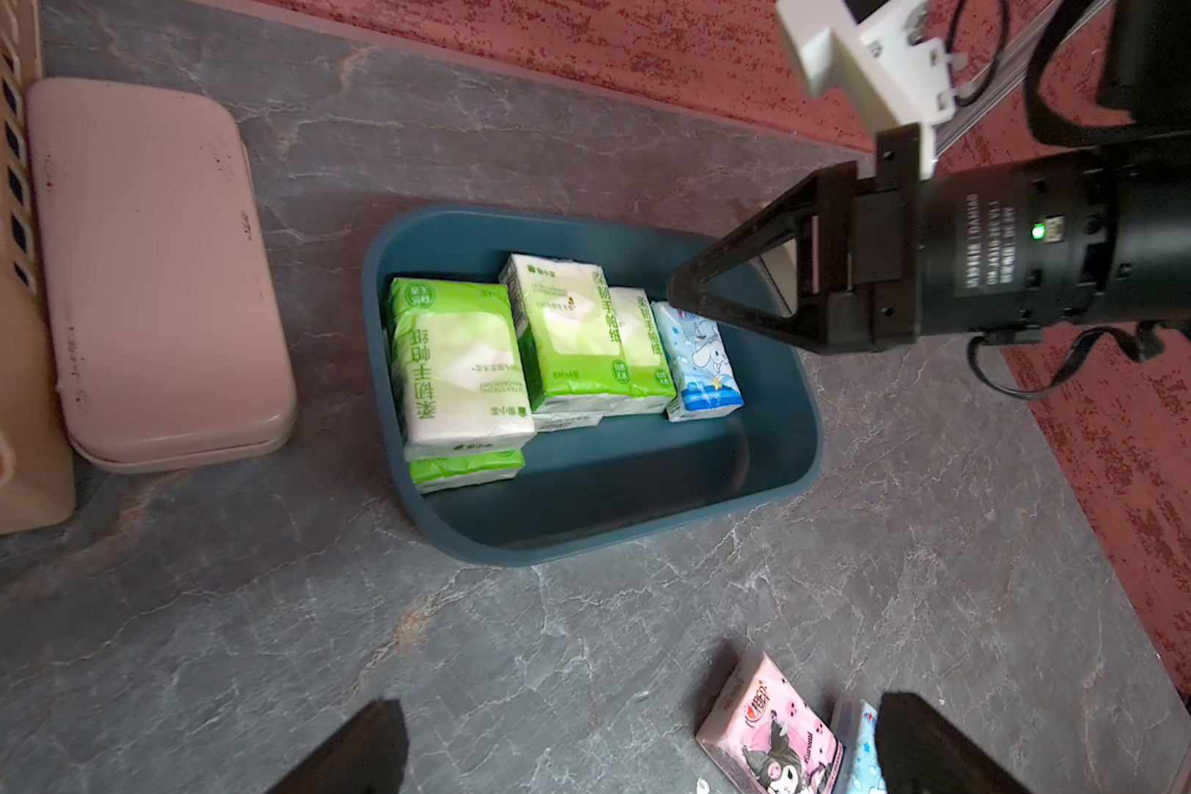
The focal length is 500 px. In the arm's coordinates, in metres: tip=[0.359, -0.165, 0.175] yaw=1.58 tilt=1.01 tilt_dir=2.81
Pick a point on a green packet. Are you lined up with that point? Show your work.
Green packet: pixel (561, 305)
Spot straight below the gripper: (472, 708)
Error right in the image ≈ 0.008 m
Error up in the image ≈ 0.171 m
Image right, in the arm's axes = (cos(yaw), sin(yaw)) = (cos(1.58), sin(1.58)) = (-0.009, 1.000)
Image up, in the arm's axes = (-sin(yaw), cos(yaw)) = (-1.000, -0.009)
Move = error right × image right + error up × image up = 0.008 × (-0.009, 1.000) + 0.171 × (-1.000, -0.009) = (-0.171, 0.006) m
Goal = tip + move = (0.359, -0.165) + (-0.171, 0.006) = (0.188, -0.159) m
Distance to move = √((-0.171)² + 0.006²) = 0.171 m
Lined up (within 0.02 m)? 0.171 ≥ 0.02, so no
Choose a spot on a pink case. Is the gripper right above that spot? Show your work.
Pink case: pixel (763, 736)
Spot straight below the gripper: (472, 708)
Error right in the image ≈ 0.143 m
Error up in the image ≈ -0.013 m
Image right, in the arm's axes = (cos(yaw), sin(yaw)) = (cos(1.58), sin(1.58)) = (-0.009, 1.000)
Image up, in the arm's axes = (-sin(yaw), cos(yaw)) = (-1.000, -0.009)
Move = error right × image right + error up × image up = 0.143 × (-0.009, 1.000) + (-0.013) × (-1.000, -0.009) = (0.012, 0.143) m
Goal = tip + move = (0.359, -0.165) + (0.012, 0.143) = (0.371, -0.022) m
Distance to move = √(0.012² + 0.143²) = 0.144 m
Lined up (within 0.02 m)? 0.144 ≥ 0.02, so no
